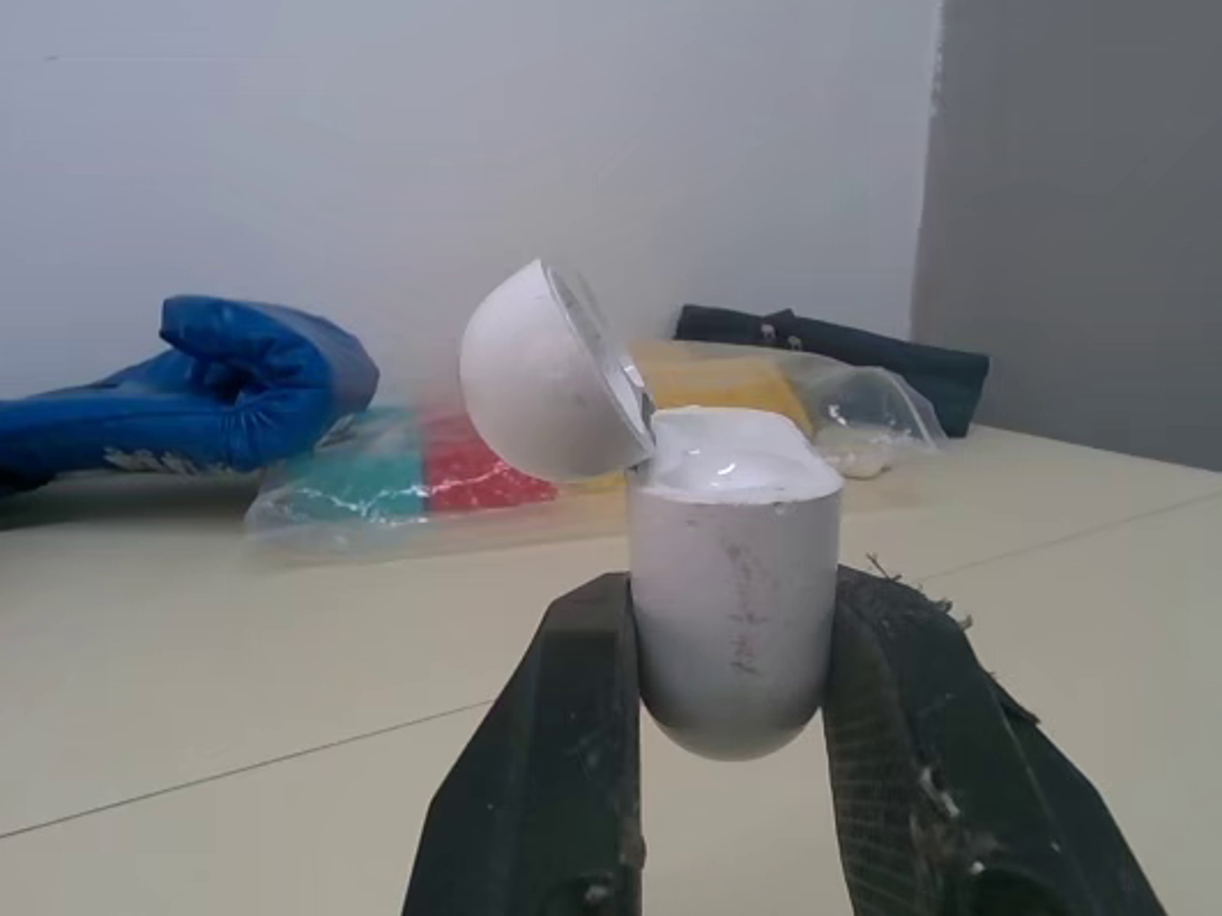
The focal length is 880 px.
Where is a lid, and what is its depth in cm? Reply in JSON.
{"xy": [555, 397], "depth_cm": 7.8}
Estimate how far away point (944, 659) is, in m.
0.07
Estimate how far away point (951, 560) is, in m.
0.41
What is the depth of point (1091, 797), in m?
0.06
